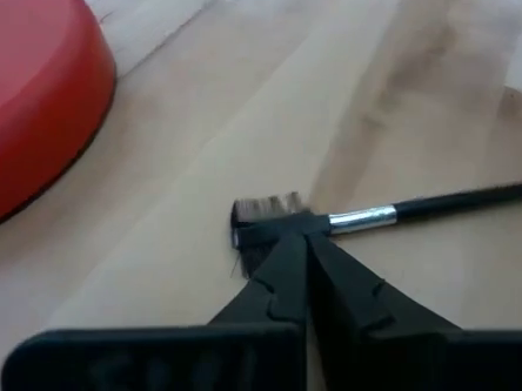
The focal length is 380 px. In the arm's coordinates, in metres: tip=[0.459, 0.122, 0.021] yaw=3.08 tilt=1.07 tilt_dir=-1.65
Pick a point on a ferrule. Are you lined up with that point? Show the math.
Ferrule: at (363, 218)
Spot straight below the gripper: (310, 256)
Gap right in the image ≈ 0.016 m
Gap up in the image ≈ 0.010 m
Image right, in the arm's axes = (cos(yaw), sin(yaw)) = (cos(3.08), sin(3.08)) = (-0.998, 0.062)
Image up, in the arm's axes = (-sin(yaw), cos(yaw)) = (-0.062, -0.998)
Move = gap right * image right + gap up * image up = 0.016 * (-0.998, 0.062) + 0.010 * (-0.062, -0.998) = (-0.017, -0.009) m
New position = tip + move = (0.459, 0.122) + (-0.017, -0.009) = (0.442, 0.113) m
Distance to move = sqrt((-0.017)^2 + (-0.009)^2) = 0.019 m
Lined up (within 0.02 m)? 0.019 < 0.02, so yes
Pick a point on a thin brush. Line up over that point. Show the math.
Thin brush: at (449, 201)
Spot straight below the gripper: (310, 256)
Gap right in the image ≈ 0.045 m
Gap up in the image ≈ 0.017 m
Image right, in the arm's axes = (cos(yaw), sin(yaw)) = (cos(3.08), sin(3.08)) = (-0.998, 0.062)
Image up, in the arm's axes = (-sin(yaw), cos(yaw)) = (-0.062, -0.998)
Move = gap right * image right + gap up * image up = 0.045 * (-0.998, 0.062) + 0.017 * (-0.062, -0.998) = (-0.046, -0.014) m
New position = tip + move = (0.459, 0.122) + (-0.046, -0.014) = (0.413, 0.108) m
Distance to move = sqrt((-0.046)^2 + (-0.014)^2) = 0.048 m
Lined up already (within 0.02 m)? 0.048 >= 0.02, so no
